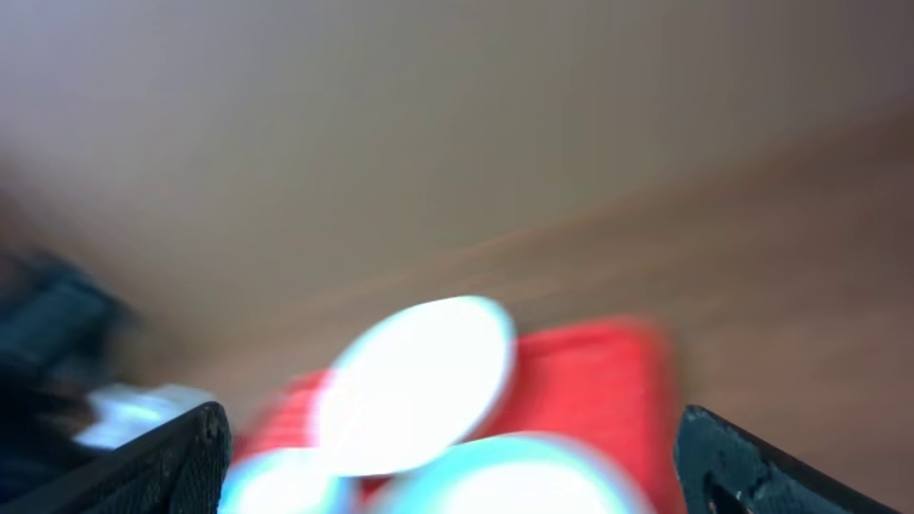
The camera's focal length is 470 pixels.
Operator: If you were aiming the camera, would you swing it left or right to put the tray near (600, 373) dead centre?
Robot: Right.
Operator: Would the centre of the photo get closer to the tray near (600, 373) if the tray near (600, 373) were nudged slightly rightward?
Robot: No.
